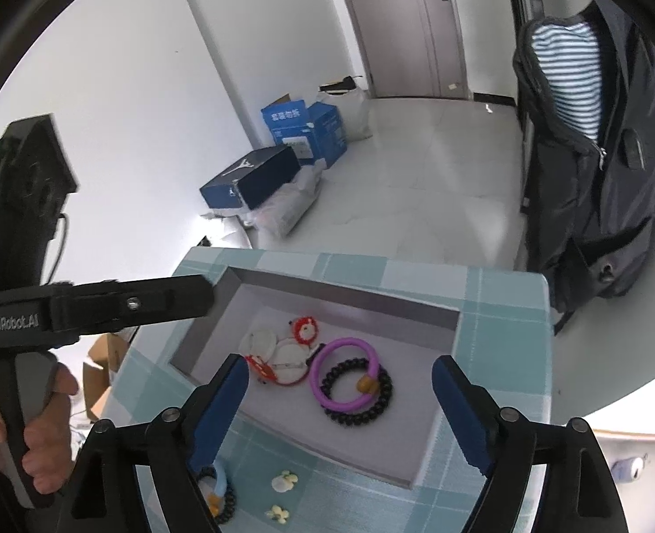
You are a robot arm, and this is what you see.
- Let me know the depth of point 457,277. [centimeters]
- It's 21.5cm away.
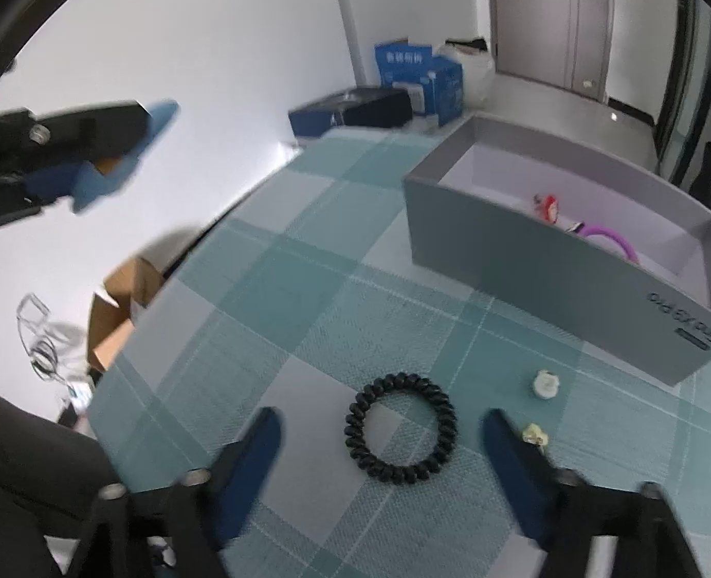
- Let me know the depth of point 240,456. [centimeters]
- It's 7.6cm away.
